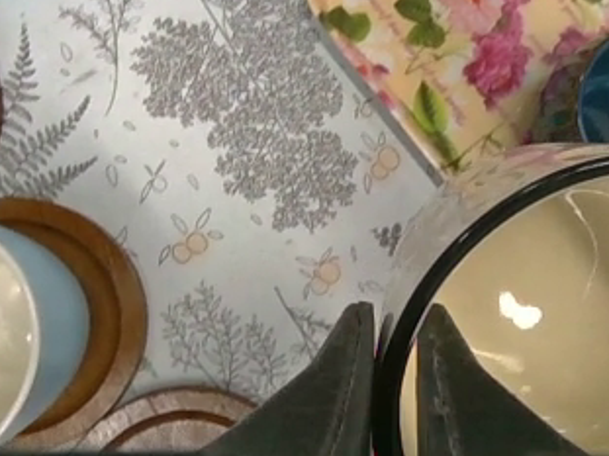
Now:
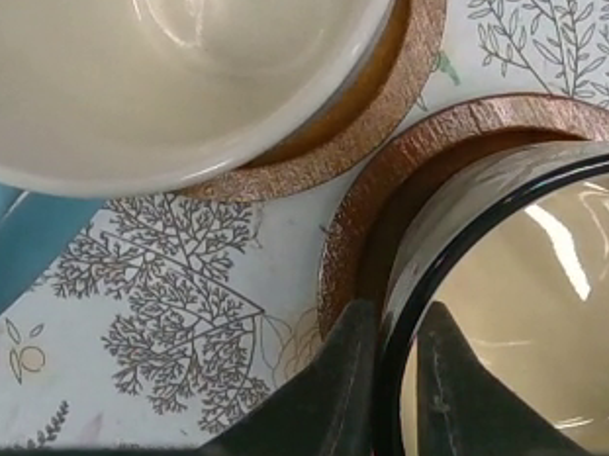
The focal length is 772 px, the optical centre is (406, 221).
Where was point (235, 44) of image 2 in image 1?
[10, 360]
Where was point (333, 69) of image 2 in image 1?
out of view
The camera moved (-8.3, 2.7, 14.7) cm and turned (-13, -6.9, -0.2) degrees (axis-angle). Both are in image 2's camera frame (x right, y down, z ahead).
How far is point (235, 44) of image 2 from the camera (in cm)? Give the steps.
Same point in image 1: (10, 360)
Lens distortion: small
Without the rotation = (10, 360) rotated by (13, 6.9, 0.2) degrees = (126, 179)
Shift in y = 179 - 44 = 135 px
Pixels from centre = 179 - 221 = -42 px
Depth = (focal length · move down - pixels from centre · move ahead) / shift = (772 · 2.7 - (-42) · 14.7) / 135 = (2084.4 - (-617.4)) / 135 = 2701.8 / 135 = 20.0 cm
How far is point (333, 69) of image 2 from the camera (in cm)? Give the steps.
Same point in image 1: out of view, so can't triangulate
Depth ≈ 9.8 cm
